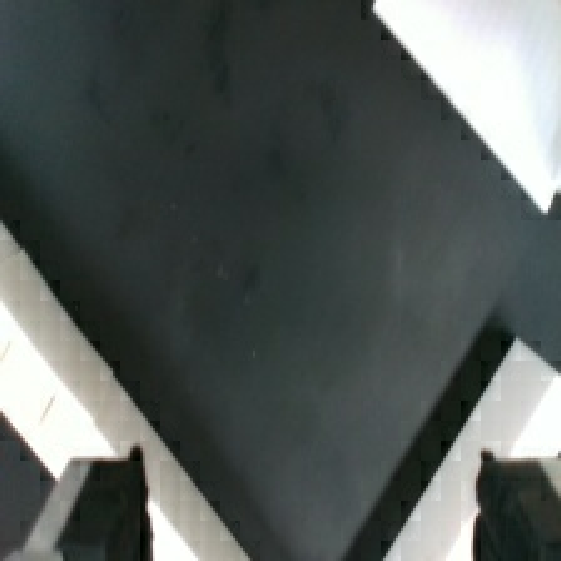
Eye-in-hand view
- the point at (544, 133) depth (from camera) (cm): 20.6
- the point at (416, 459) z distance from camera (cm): 22.4
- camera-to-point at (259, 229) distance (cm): 19.2
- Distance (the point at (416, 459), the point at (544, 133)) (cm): 11.8
